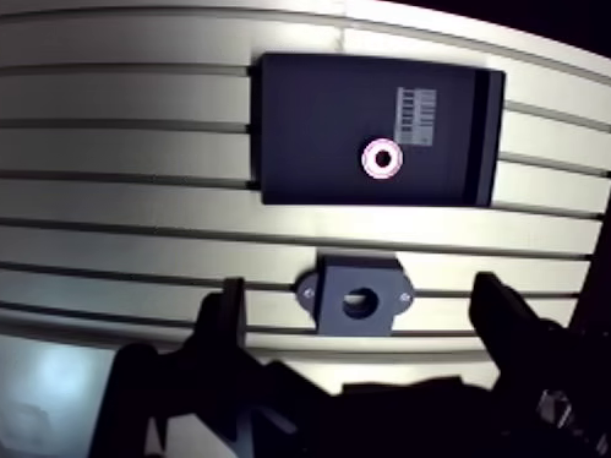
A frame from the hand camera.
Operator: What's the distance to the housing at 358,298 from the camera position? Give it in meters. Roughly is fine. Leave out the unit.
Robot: 0.46
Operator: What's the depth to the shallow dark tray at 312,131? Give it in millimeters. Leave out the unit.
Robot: 394
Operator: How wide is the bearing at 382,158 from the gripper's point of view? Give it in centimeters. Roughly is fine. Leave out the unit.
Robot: 4
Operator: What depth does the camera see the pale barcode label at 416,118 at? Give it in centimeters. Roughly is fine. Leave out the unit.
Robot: 39
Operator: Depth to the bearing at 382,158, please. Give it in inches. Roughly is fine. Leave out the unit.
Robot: 16
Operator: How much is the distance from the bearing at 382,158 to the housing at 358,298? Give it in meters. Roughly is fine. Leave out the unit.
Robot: 0.14
